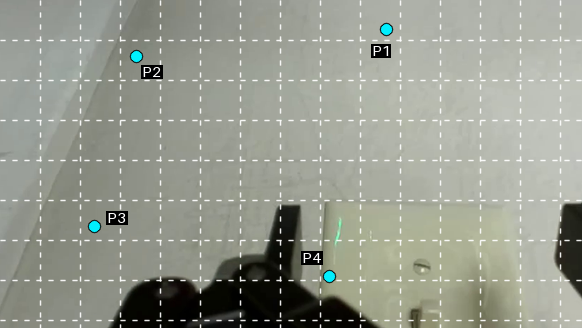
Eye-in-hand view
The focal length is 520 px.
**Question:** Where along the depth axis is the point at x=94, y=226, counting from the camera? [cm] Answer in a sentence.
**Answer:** Measured from the camera, the point at x=94, y=226 is 22.7cm away.

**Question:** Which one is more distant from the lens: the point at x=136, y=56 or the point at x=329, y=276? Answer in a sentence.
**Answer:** Between the point at x=136, y=56 and the point at x=329, y=276, the one lying at greater depth is the point at x=136, y=56.

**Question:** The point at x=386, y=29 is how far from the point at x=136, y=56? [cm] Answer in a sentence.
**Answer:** Between the point at x=136, y=56 and the point at x=386, y=29, the distance is 14.0cm.

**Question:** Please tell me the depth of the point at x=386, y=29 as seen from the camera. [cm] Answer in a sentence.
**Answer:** The camera depth at the point at x=386, y=29 is 29.3cm.

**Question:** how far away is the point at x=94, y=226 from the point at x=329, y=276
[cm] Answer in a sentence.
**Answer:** The point at x=329, y=276 and the point at x=94, y=226 are 10.3cm apart.

